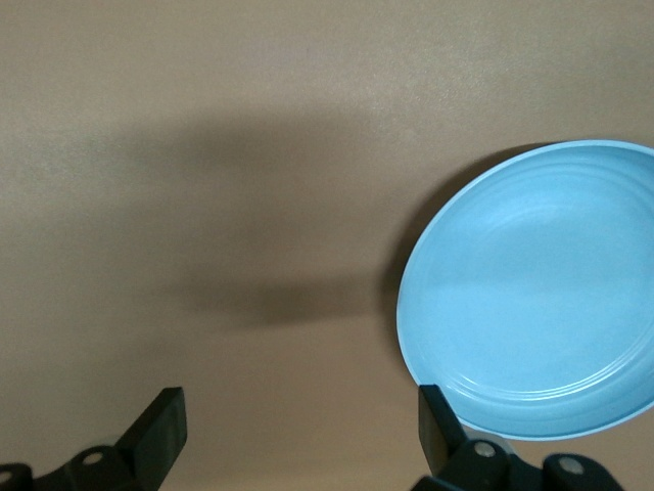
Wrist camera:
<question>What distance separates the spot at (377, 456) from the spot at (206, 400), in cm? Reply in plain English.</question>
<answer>The spot at (377, 456) and the spot at (206, 400) sit about 13.7 cm from each other.</answer>
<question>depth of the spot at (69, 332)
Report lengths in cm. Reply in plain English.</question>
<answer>The spot at (69, 332) lies at roughly 27.4 cm from the camera.</answer>
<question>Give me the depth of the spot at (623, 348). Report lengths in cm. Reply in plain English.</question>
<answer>The range from the camera to the spot at (623, 348) is 26.2 cm.</answer>
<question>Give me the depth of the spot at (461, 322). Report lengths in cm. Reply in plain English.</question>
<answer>The spot at (461, 322) appears at a camera distance of 26.0 cm.</answer>
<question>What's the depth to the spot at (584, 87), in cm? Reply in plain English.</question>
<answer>Seen from the camera, the spot at (584, 87) lies at a depth of 21.8 cm.</answer>
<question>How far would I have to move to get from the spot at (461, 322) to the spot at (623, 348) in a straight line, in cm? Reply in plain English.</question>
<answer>In the real scene, the spot at (461, 322) and the spot at (623, 348) are separated by 11.1 cm, point to point.</answer>
